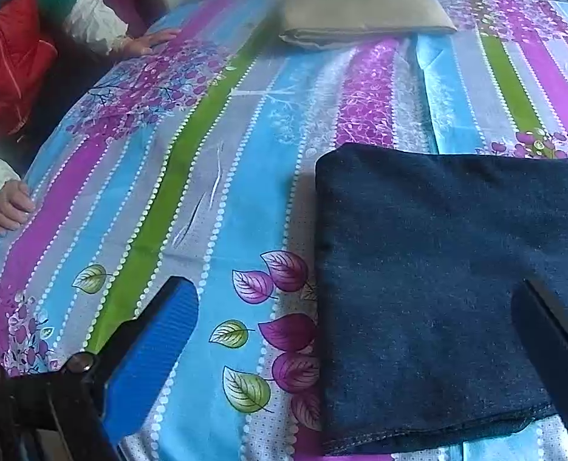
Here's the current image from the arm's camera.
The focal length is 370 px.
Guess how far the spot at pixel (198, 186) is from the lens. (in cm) 44.1
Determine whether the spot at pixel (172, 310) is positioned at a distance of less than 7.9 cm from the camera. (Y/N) N.
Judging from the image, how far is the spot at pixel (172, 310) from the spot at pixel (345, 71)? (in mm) 534
